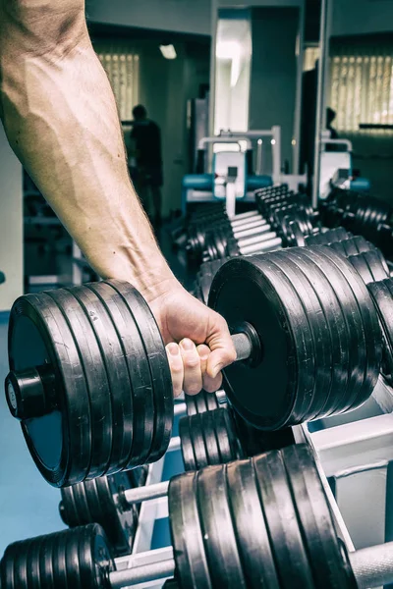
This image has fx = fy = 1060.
Query: For this image, determine the depth of the dumbbell handle seen at (x=144, y=570). In m, please. No need to be exact.
Result: 1.4 m
Query: How far is pixel (x=54, y=26) from where the picture was taken, in m? No need to be exact.
Result: 1.3 m
Query: distance from camera to pixel (x=18, y=321), in m? No need to be exact.
Result: 1.4 m
Query: How far back from the lens is the black weight plate seen at (x=73, y=402), in m? No need to be exact.
Result: 1.3 m
Query: does the camera sit more than 0.86 m from pixel (x=172, y=294)
Write 1 for yes and 0 for no.
Result: 1
